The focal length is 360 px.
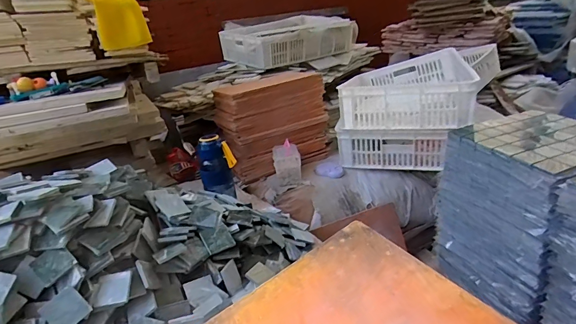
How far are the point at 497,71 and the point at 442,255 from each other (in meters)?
1.552

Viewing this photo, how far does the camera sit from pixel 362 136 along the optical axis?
119.8 cm

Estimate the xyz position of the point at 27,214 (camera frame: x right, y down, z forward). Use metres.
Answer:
(-0.396, 0.080, 0.545)

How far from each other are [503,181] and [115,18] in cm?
107.1

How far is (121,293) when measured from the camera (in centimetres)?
54.3

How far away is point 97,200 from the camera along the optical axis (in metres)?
0.597

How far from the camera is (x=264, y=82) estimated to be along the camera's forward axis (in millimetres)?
1471

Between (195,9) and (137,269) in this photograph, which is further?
(195,9)

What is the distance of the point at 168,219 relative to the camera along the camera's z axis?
653 mm

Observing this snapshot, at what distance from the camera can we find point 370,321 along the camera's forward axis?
0.376m

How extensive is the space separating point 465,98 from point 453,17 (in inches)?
53.57

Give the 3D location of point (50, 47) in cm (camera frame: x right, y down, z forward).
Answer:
(-61.8, -29.9, 93.5)

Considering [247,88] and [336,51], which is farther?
[336,51]

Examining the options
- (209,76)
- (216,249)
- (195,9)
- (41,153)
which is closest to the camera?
(216,249)

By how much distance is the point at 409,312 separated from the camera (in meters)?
0.384

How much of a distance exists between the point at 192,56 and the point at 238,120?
165.2cm

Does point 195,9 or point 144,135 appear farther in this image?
point 195,9

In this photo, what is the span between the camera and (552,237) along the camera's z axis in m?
0.806

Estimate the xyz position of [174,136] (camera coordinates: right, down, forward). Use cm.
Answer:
(-71.3, -16.2, 225.3)

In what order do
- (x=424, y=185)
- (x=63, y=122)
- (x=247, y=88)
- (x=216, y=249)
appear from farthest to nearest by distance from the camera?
1. (x=247, y=88)
2. (x=424, y=185)
3. (x=63, y=122)
4. (x=216, y=249)

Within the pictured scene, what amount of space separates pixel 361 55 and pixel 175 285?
165.5cm

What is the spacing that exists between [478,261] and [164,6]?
2.293 meters

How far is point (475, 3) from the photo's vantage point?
2.123 metres
